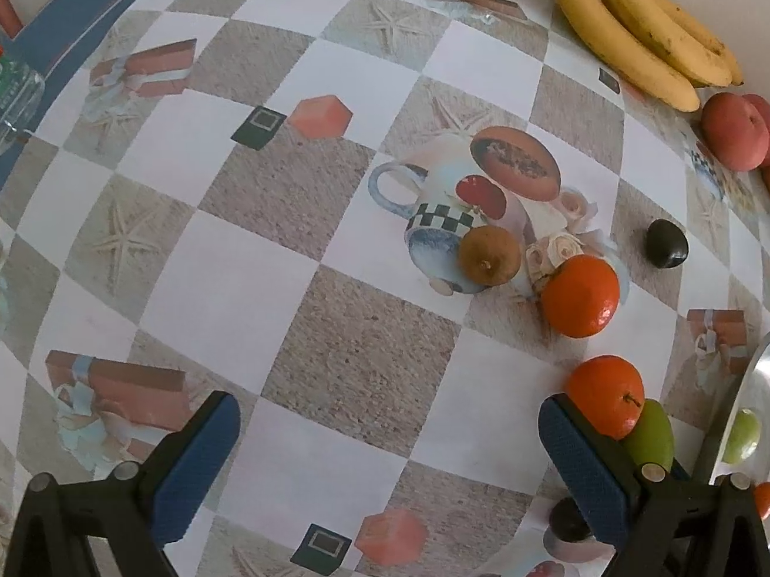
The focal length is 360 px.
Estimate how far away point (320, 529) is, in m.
0.129
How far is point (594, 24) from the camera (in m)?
0.182
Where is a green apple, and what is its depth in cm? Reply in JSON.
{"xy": [649, 443], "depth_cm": 12.2}
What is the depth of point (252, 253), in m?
0.149
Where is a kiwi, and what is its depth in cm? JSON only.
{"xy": [489, 252], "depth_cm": 13.8}
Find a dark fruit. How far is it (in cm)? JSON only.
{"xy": [665, 242], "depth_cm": 15.5}
